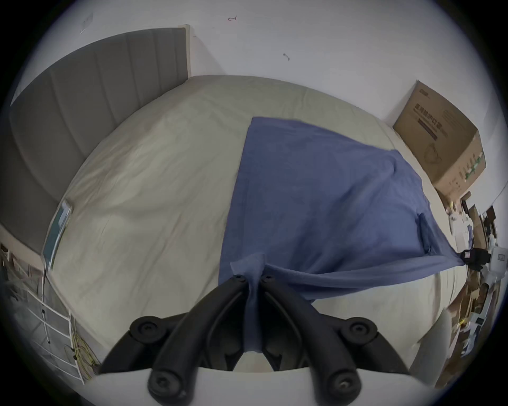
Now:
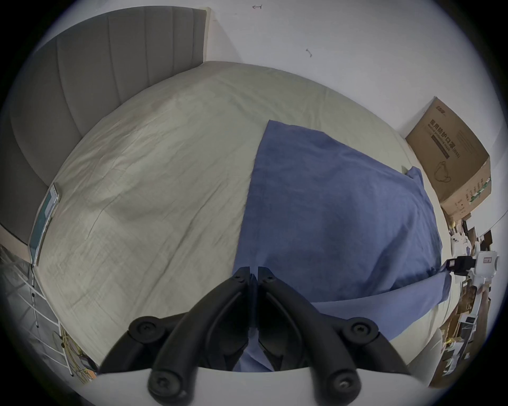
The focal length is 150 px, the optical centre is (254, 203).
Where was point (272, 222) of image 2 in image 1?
[245, 211]
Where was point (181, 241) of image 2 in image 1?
[174, 231]
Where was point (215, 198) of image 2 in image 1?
[200, 197]
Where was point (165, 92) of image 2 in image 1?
[156, 113]
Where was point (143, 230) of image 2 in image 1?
[145, 226]
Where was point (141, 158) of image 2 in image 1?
[140, 172]
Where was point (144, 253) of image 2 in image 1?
[146, 243]
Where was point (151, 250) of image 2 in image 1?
[152, 240]
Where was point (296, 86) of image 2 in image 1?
[275, 92]
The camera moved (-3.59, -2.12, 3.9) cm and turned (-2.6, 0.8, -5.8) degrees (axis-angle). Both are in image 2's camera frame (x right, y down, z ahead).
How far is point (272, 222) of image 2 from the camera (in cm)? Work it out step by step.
Match in image 1: (245, 211)
Lens distortion: small
Corrected for the turn = (245, 211) rotated by (2.6, -0.8, 5.8) degrees = (242, 203)
Shift in x = 242 - 272 = -30 px
Pixels from centre = 242 - 254 = -12 px
Depth = (focal length · move right - pixels from centre · move ahead) / shift = (150 · (-3.59) - (-12) · 3.9) / (-30) = (-538.5 - (-46.8)) / (-30) = -491.7 / (-30) = 16.4 cm
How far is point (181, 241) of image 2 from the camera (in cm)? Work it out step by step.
Match in image 1: (174, 231)
Lens distortion: too large to triangulate
Depth ≈ 13.9 cm
